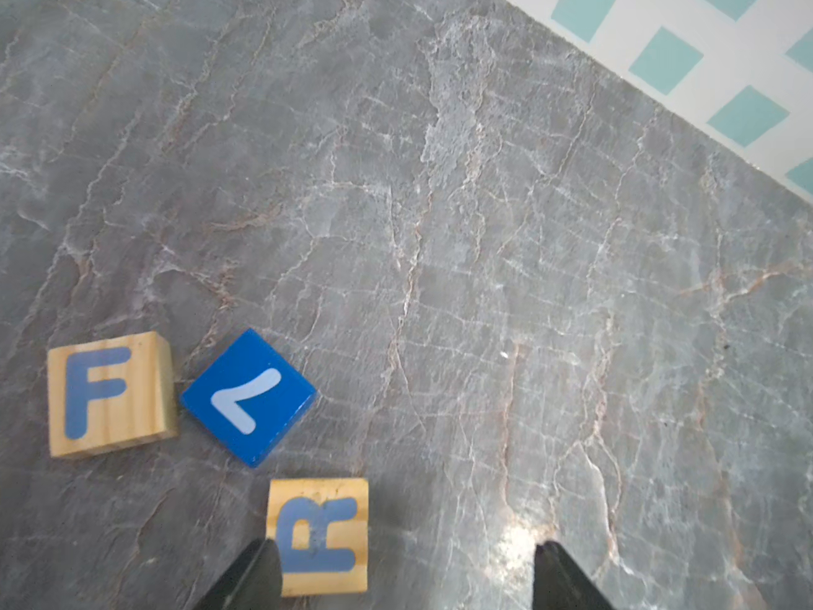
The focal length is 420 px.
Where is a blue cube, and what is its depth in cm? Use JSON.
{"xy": [251, 394], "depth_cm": 12.9}
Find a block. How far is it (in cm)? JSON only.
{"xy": [110, 381], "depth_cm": 12.3}
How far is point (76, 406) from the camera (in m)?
0.120
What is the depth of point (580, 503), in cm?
15.5
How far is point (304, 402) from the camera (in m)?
0.132
